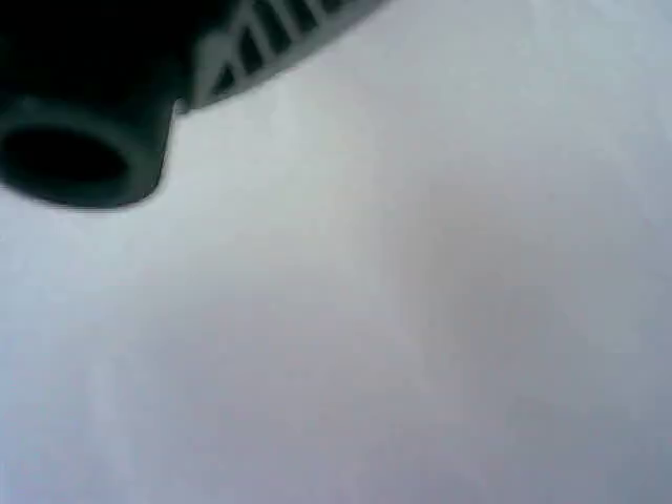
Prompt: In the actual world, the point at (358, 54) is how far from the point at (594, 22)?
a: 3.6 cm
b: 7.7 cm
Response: b

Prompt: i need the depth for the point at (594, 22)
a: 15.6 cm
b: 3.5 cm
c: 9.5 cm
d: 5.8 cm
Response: a

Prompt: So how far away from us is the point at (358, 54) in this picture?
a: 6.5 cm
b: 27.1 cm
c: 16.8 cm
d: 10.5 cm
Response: c

